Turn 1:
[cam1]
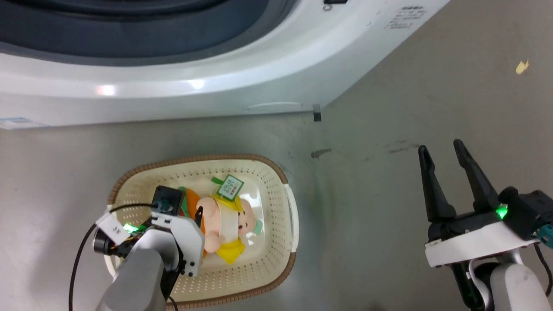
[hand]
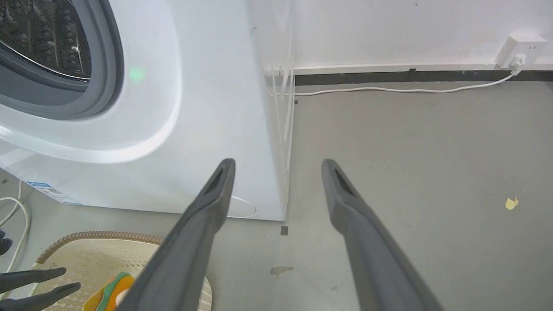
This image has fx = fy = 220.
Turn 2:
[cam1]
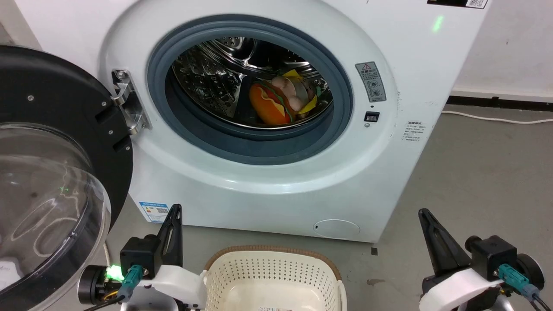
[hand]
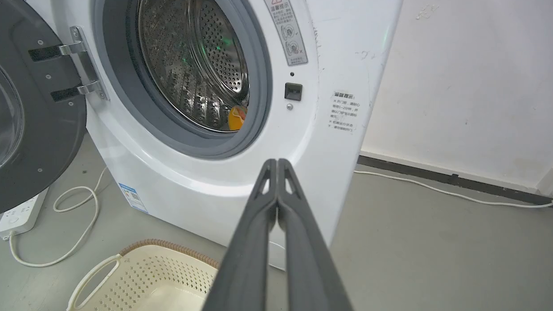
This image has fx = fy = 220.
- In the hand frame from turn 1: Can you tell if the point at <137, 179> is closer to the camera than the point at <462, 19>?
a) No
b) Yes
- b) Yes
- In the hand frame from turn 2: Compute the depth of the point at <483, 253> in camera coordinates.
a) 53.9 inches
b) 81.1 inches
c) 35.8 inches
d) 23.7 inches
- d) 23.7 inches
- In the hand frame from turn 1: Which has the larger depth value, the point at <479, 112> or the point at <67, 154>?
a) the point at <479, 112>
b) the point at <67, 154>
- a) the point at <479, 112>
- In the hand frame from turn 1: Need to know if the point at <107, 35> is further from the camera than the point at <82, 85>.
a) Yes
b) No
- b) No
